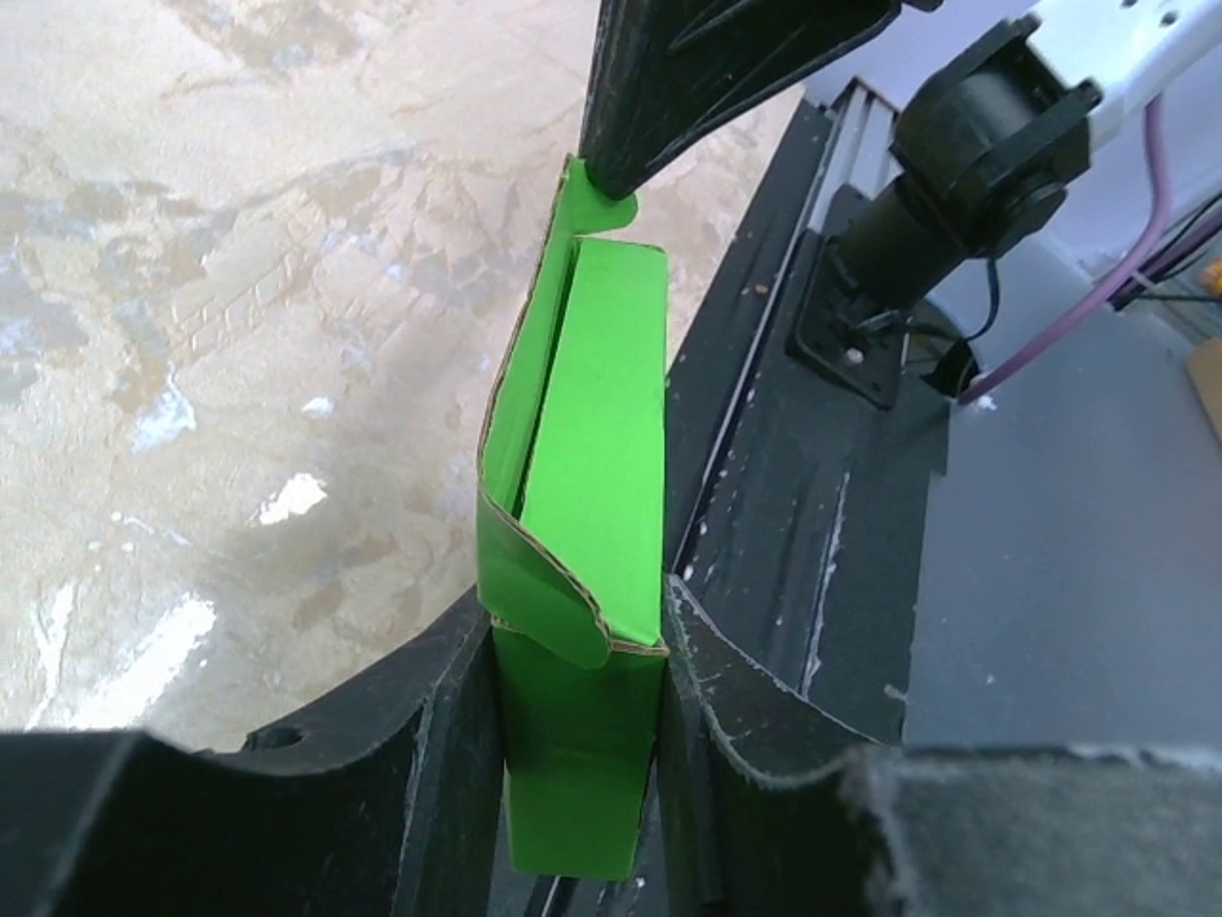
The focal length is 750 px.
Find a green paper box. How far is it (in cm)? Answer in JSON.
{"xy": [569, 444], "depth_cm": 11.9}
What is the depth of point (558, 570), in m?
0.100
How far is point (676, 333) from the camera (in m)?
0.372
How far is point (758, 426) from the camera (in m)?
0.362
